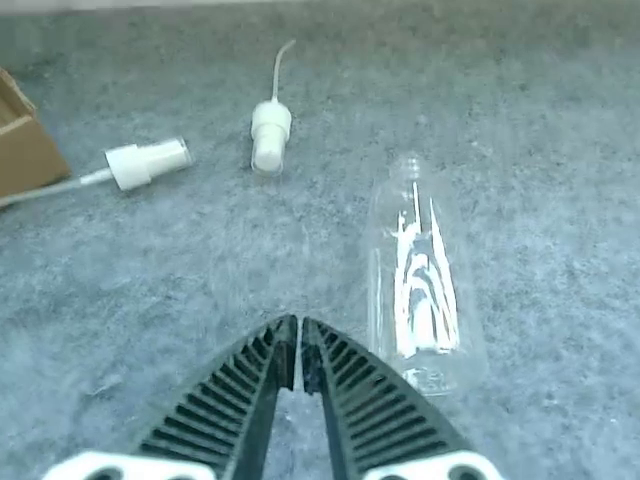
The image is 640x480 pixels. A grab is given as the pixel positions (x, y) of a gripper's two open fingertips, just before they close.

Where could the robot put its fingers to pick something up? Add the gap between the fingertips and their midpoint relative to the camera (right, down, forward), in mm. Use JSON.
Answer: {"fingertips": [[93, 190], [214, 148]], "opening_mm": 68, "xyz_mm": [-98, -40, 253]}

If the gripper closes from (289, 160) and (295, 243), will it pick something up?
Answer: No

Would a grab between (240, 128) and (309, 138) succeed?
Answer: Yes

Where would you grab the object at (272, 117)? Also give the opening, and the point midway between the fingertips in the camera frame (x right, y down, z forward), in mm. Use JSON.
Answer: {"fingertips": [[233, 147], [307, 146]], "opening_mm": 43, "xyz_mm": [-35, -54, 259]}

